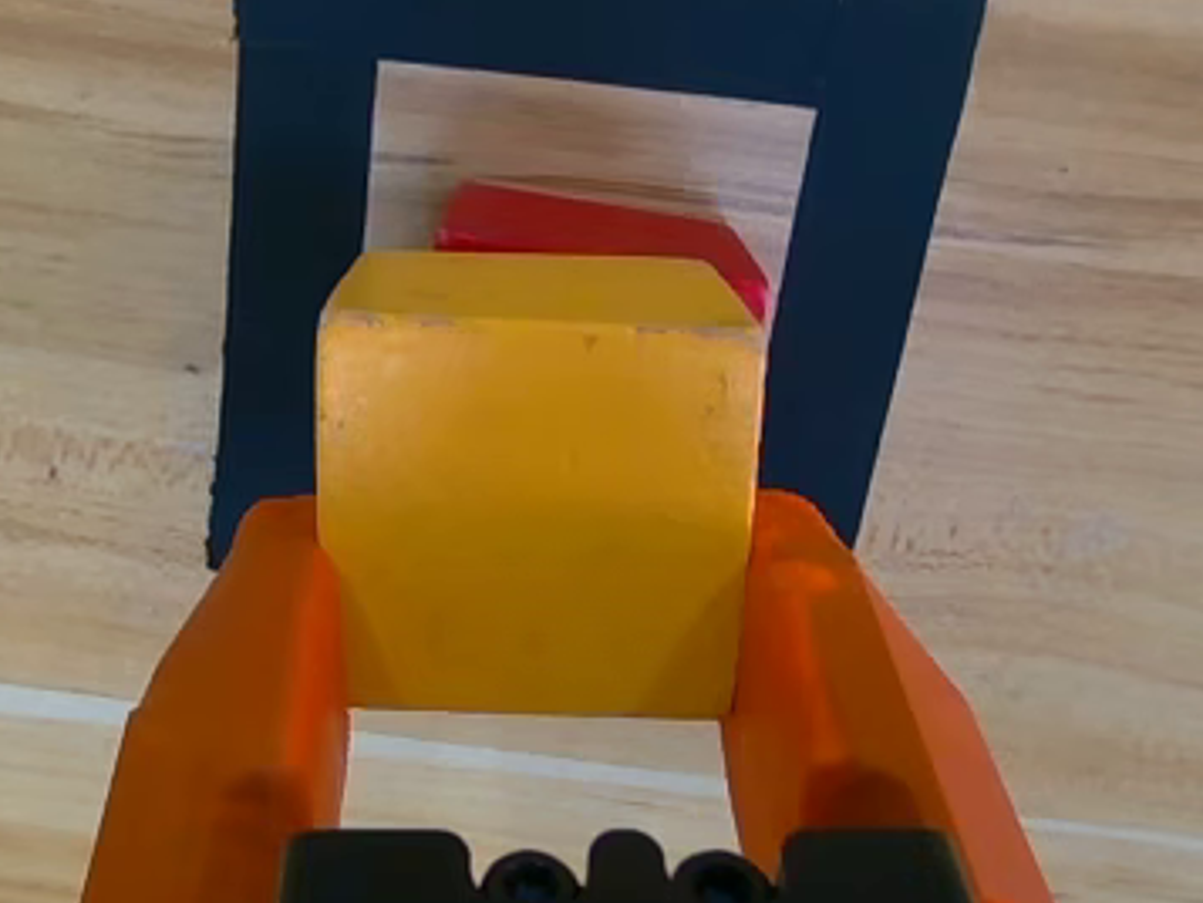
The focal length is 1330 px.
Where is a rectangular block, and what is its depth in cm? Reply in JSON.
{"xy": [537, 422], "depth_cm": 12.2}
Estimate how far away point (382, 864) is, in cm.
8.1
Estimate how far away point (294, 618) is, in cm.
11.9
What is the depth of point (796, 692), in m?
0.112
